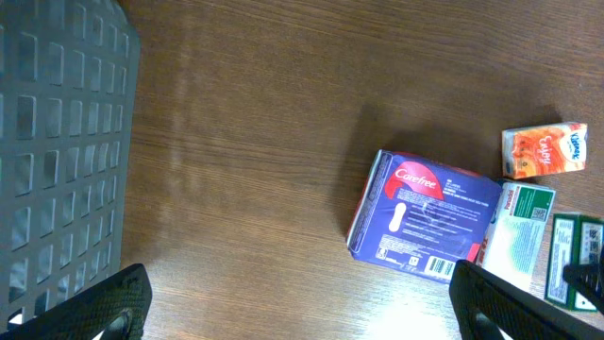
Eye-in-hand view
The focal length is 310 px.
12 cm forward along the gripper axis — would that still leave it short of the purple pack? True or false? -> True.
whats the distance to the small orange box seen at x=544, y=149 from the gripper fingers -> 35.0 cm.
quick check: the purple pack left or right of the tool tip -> Right.
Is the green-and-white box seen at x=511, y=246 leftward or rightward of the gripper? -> Right.
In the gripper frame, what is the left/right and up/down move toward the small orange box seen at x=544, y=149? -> Right: 25.8 cm, down: 5.1 cm.
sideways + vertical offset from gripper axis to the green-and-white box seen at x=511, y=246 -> Right: 23.6 cm, down: 15.6 cm.
